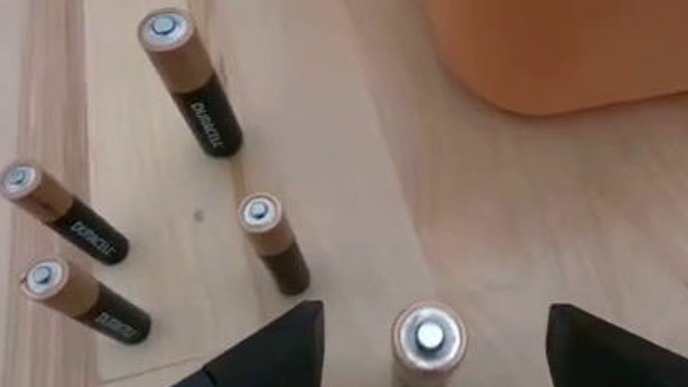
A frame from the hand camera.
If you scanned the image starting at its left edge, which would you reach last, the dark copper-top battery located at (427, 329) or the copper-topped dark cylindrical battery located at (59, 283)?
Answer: The dark copper-top battery
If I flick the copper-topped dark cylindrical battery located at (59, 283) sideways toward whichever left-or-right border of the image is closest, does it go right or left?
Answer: Left
